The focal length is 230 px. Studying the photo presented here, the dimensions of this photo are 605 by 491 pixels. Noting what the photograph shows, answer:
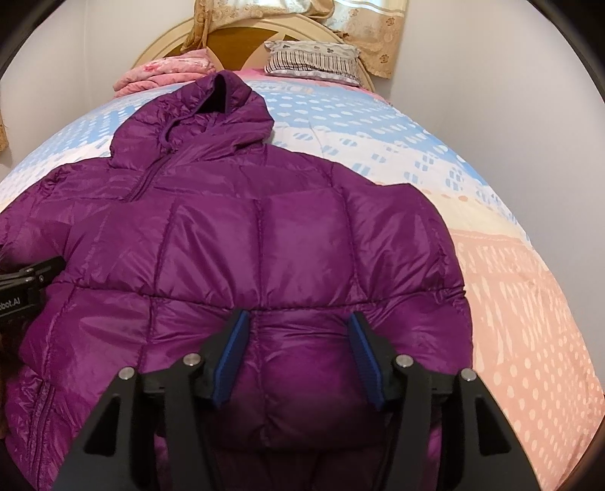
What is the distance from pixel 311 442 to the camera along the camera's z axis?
7.2 cm

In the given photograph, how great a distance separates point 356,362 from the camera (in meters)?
0.100

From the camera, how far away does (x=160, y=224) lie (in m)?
0.139

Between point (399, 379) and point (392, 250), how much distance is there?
7.9 cm

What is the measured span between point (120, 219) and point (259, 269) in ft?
0.404

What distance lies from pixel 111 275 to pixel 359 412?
15.3 cm

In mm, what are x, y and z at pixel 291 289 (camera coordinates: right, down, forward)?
(-3, 17, 119)

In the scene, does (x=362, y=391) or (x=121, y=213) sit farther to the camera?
(x=121, y=213)

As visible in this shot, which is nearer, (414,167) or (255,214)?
(255,214)

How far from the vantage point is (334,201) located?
0.152 m

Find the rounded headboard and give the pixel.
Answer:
(242, 38)

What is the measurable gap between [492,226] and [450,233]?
0.099 metres

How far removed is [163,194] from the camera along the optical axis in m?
0.165

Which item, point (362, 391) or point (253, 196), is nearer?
point (362, 391)

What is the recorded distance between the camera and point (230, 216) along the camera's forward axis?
14.8 cm

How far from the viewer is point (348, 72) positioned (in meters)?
0.998

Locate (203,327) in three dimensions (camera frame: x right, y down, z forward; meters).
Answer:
(-0.045, 0.034, 0.103)

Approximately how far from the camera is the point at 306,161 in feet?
0.715
